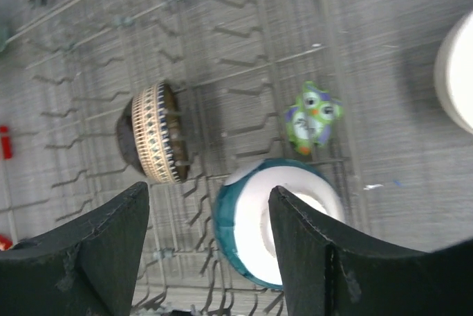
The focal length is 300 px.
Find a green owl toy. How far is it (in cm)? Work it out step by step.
Position in the image: (312, 115)
Edges: (293, 147), (328, 93)
Size in the image = sqrt((328 - 293)^2 + (147 - 93)^2) = 64 px
True size: about 6.5 cm
Depth = focal length * true size / size in the image = 300 * 6.5 / 64 = 30.5 cm
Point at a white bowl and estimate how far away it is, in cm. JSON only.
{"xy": [471, 69], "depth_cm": 19.7}
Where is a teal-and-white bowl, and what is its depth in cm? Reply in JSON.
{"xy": [243, 232], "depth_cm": 24.1}
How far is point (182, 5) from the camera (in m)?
0.388
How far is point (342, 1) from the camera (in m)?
0.309
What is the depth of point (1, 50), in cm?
55.2
